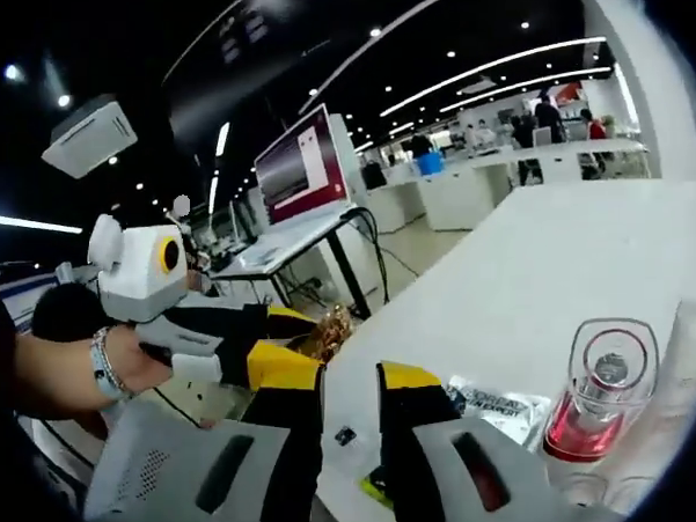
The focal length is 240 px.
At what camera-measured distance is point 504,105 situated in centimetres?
374.6

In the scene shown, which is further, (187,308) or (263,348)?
(187,308)

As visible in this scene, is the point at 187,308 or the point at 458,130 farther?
the point at 458,130

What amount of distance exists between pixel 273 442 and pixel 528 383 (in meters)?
0.26

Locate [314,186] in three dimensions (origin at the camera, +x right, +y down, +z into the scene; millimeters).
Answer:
(-79, -173, 552)

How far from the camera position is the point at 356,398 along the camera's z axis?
0.897ft

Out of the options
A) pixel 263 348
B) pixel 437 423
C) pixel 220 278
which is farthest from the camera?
pixel 220 278

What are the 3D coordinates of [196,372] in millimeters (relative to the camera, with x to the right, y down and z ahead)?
(-92, 68, 117)

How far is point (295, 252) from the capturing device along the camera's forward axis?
15.66 inches

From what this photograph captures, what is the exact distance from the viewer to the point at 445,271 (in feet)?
1.59

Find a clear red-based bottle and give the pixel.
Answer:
(602, 395)

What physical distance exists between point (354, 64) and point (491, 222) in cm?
356.4

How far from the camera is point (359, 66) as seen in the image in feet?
9.43

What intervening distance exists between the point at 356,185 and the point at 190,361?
417.6cm

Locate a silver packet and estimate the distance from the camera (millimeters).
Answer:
(493, 402), 182 millimeters

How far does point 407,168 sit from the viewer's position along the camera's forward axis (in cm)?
318.5

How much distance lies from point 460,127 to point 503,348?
6.12m

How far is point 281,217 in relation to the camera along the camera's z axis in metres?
0.67

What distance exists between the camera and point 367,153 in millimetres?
4998
